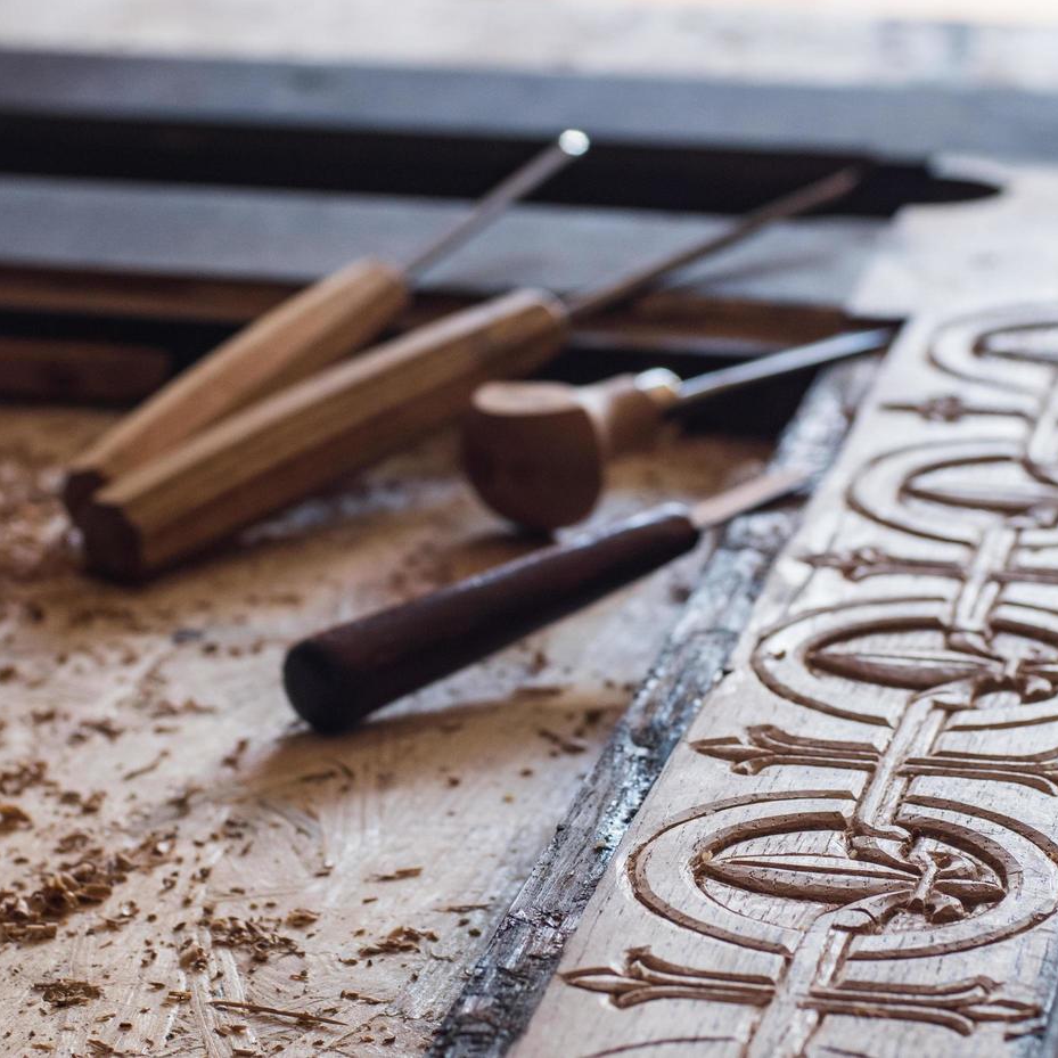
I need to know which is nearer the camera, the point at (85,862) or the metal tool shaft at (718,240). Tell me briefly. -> The point at (85,862) is nearer.
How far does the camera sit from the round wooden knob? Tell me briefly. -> Roughly 710 millimetres from the viewpoint.
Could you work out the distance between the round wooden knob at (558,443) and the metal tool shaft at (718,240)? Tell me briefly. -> It's about 147 millimetres.
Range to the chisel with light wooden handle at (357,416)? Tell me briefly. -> It's 738 millimetres away.
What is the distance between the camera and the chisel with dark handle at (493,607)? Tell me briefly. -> That's 636 millimetres.
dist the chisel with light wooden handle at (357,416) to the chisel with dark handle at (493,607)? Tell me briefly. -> 119 millimetres or so.
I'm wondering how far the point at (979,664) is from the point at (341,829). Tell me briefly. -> Around 141 millimetres, point to point.
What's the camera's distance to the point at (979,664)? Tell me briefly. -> Roughly 610 millimetres.
